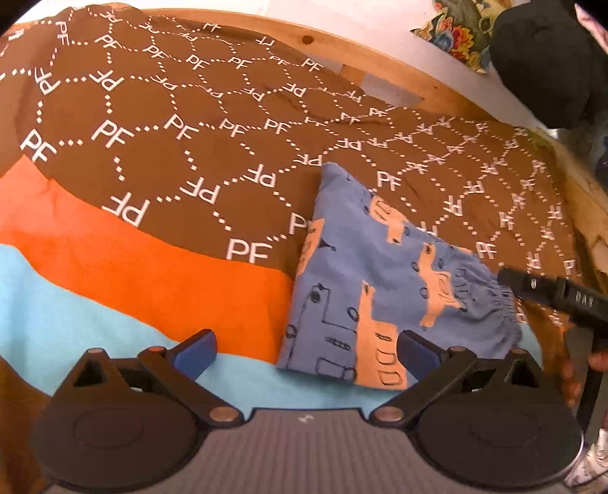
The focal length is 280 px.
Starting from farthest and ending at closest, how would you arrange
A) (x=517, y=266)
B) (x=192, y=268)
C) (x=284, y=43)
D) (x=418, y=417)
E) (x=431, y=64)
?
(x=431, y=64), (x=284, y=43), (x=517, y=266), (x=192, y=268), (x=418, y=417)

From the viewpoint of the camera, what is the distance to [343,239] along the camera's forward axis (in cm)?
20.8

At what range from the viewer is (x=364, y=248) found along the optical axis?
0.210m

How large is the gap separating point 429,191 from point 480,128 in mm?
310

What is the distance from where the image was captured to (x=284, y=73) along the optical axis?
37.7 cm

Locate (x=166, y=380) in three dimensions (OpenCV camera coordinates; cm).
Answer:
(-4.3, 3.6, 7.2)

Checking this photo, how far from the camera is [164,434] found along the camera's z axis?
4.7 centimetres

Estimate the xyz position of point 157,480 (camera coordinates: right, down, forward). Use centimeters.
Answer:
(-2.7, 4.0, 3.4)

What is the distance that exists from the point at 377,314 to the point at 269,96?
13.55 inches

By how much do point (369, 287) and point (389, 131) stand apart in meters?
0.342

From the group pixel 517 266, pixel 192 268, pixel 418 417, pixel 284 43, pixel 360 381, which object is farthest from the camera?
pixel 284 43

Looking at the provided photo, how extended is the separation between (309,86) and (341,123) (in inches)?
3.43

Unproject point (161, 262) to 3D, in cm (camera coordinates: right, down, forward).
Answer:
(-9.8, 0.0, 17.1)

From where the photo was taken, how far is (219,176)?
0.247 m

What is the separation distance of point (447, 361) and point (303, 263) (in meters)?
0.124

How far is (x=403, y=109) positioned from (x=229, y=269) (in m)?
0.463

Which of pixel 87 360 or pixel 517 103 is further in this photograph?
pixel 517 103

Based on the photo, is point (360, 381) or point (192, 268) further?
point (192, 268)

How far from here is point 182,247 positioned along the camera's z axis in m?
0.189

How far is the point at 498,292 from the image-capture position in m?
0.236

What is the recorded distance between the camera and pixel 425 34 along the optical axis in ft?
1.426

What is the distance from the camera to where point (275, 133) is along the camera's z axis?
32.6 centimetres

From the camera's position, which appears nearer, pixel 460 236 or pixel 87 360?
pixel 87 360
